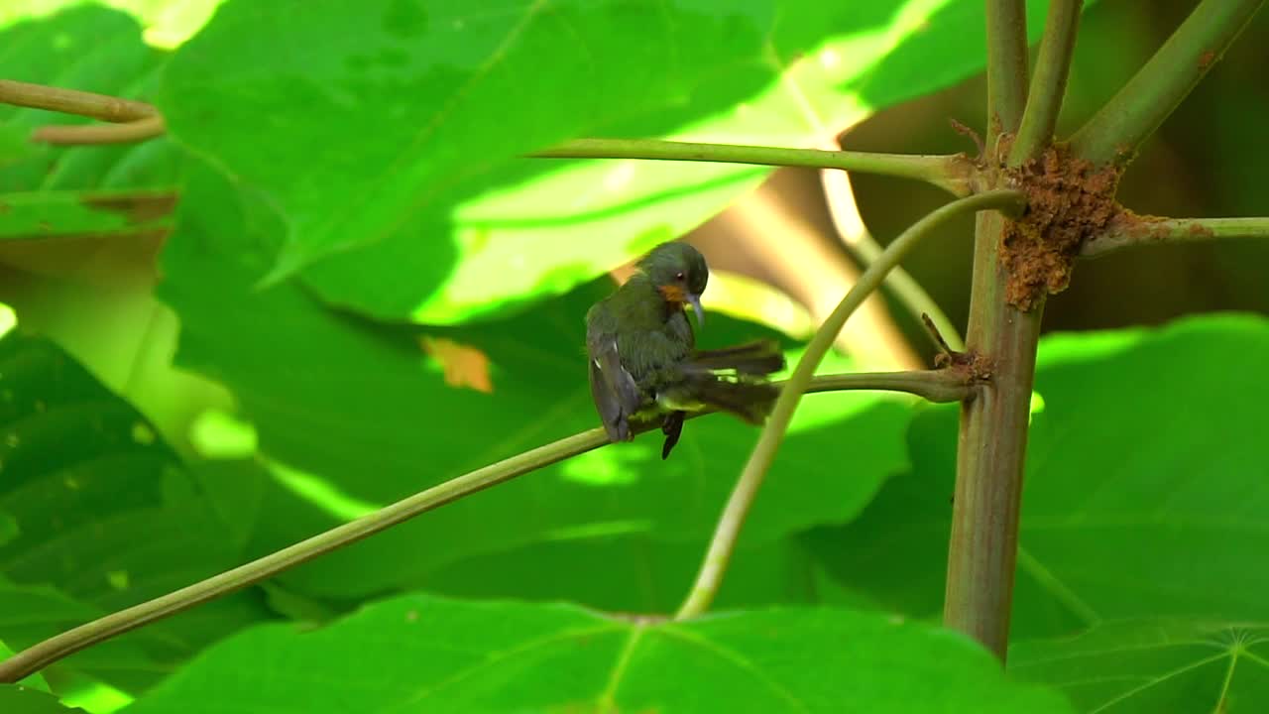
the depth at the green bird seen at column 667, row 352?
77.7cm
